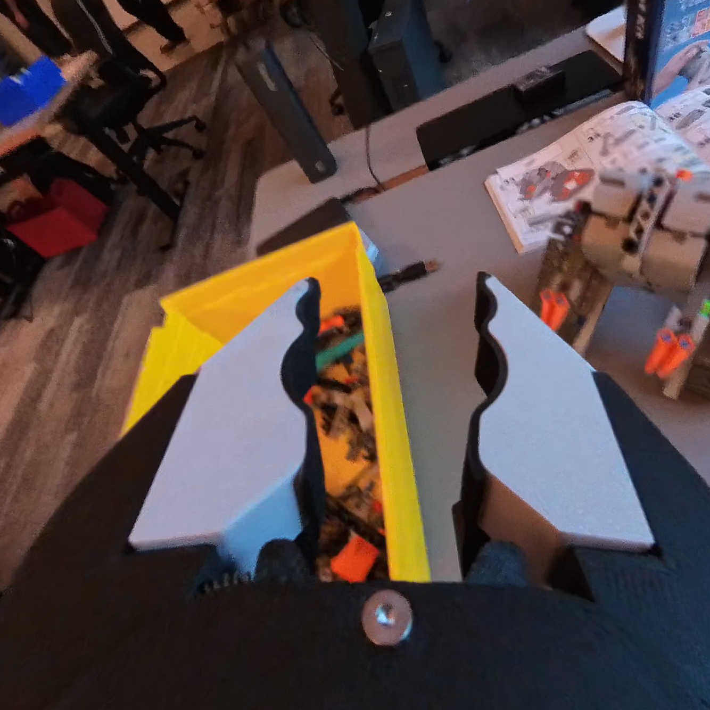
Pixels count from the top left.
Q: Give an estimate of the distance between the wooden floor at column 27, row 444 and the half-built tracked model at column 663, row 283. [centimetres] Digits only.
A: 225.9
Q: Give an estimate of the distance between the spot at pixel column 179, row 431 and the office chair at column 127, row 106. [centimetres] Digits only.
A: 306.2
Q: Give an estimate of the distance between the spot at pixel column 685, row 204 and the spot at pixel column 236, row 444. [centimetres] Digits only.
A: 22.6
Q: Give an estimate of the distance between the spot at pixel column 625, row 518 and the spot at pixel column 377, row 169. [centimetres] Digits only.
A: 58.9
